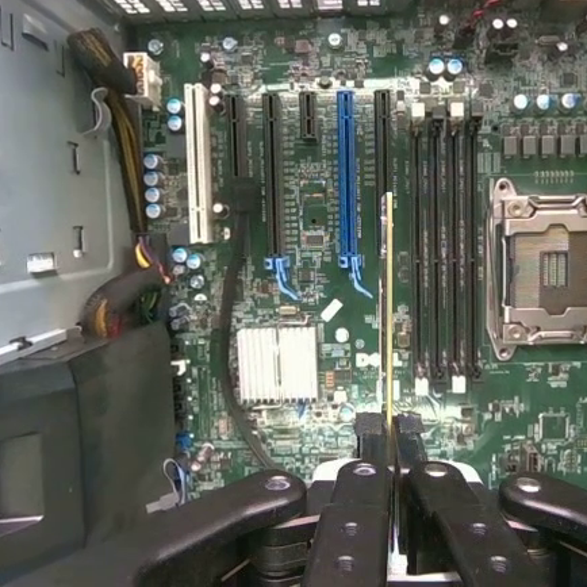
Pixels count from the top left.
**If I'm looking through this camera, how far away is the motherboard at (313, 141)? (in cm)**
29.9

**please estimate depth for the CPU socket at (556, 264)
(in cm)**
30.0

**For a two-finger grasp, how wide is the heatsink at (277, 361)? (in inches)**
1.7

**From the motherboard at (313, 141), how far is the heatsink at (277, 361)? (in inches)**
5.0

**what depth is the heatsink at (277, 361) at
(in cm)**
30.3

